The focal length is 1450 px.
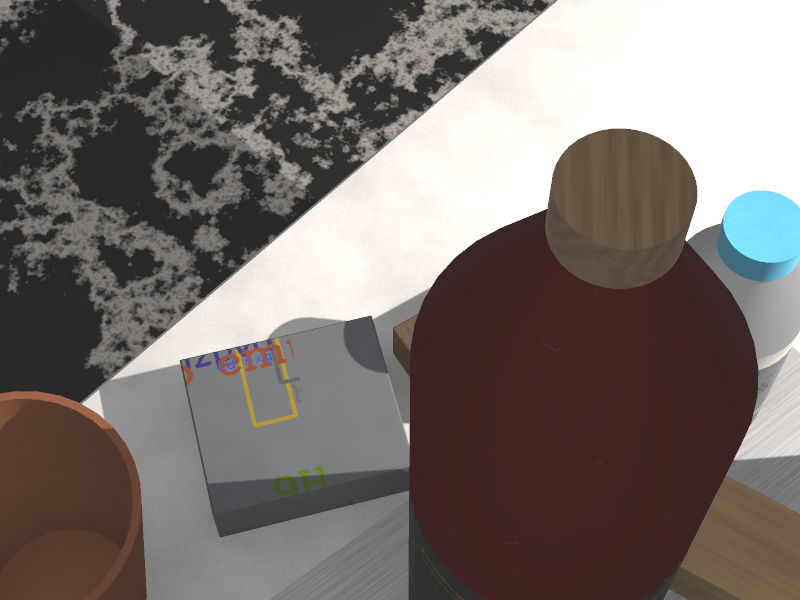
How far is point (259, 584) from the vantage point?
58.0 centimetres

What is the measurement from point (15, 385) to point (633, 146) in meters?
1.194

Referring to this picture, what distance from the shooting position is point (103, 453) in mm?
522

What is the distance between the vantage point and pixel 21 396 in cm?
51.2

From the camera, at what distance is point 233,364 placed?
597 millimetres

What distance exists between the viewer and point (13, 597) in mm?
573

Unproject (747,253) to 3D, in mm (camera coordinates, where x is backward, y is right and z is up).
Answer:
(-503, 121, 16)

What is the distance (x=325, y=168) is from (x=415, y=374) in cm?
118.8

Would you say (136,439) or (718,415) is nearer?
(718,415)

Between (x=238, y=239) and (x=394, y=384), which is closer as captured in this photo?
(x=394, y=384)

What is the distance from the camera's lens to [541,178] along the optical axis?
0.674m

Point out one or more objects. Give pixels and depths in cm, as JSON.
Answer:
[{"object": "box", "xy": [296, 425], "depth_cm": 58.4}]

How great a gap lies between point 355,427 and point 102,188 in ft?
3.289

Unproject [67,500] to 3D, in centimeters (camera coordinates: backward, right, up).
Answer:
(-56.8, -13.0, -7.9)

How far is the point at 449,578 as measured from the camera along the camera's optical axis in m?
0.426

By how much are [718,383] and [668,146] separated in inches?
2.62

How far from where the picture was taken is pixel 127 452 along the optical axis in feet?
1.644

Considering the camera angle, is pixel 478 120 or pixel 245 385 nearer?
pixel 245 385
